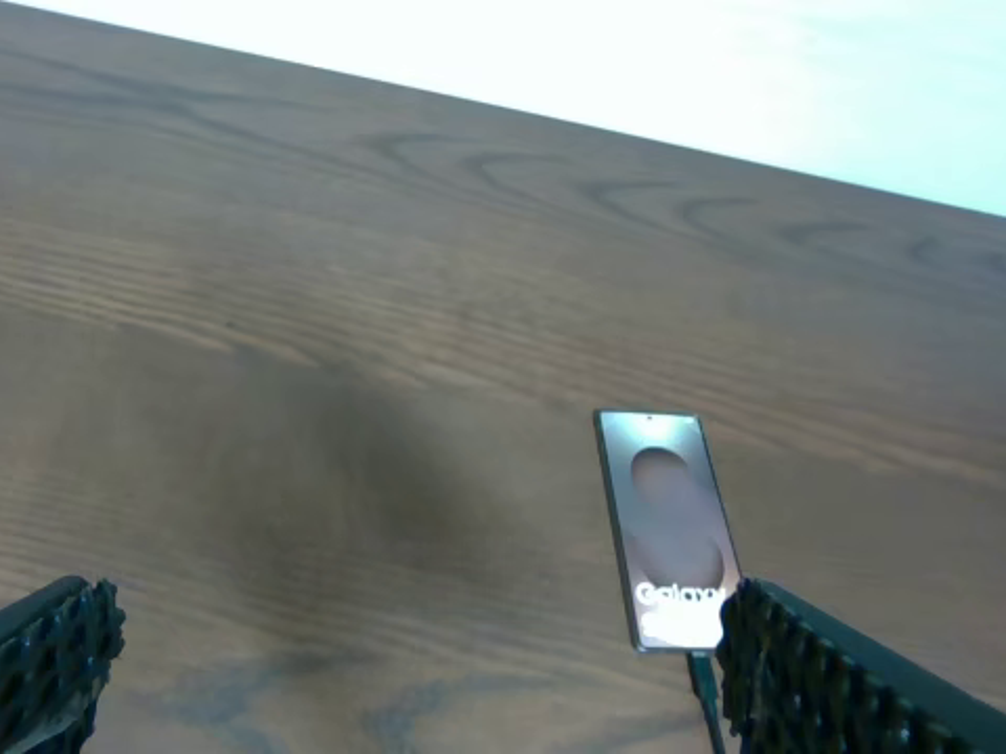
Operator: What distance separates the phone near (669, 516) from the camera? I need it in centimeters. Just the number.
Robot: 44.7
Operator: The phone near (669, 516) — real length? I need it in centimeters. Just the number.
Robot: 16.1
